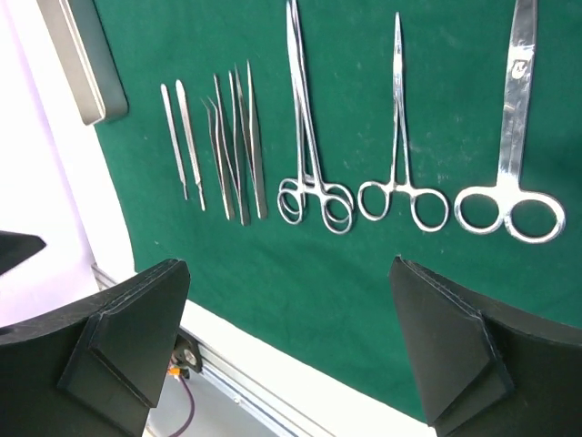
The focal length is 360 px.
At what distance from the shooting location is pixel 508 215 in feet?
0.63

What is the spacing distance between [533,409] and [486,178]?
0.15 meters

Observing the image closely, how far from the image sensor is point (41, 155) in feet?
2.27

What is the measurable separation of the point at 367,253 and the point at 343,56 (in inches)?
5.40

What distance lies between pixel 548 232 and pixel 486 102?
0.07m

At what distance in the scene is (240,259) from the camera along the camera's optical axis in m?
0.38

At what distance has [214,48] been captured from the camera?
30.1 cm

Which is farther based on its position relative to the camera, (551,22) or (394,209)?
(394,209)

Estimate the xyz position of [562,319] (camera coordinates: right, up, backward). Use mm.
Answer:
(149, -55, -193)

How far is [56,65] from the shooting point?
0.54 m

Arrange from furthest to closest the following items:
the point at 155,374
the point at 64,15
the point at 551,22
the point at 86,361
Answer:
the point at 64,15 → the point at 551,22 → the point at 155,374 → the point at 86,361

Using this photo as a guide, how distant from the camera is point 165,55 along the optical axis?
1.148ft

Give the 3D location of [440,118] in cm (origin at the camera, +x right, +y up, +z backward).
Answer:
(8.5, 5.5, -20.0)

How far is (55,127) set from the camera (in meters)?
0.65

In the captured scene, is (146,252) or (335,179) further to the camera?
(146,252)

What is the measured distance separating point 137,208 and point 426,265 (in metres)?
0.42

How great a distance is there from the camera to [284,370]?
1.337 ft
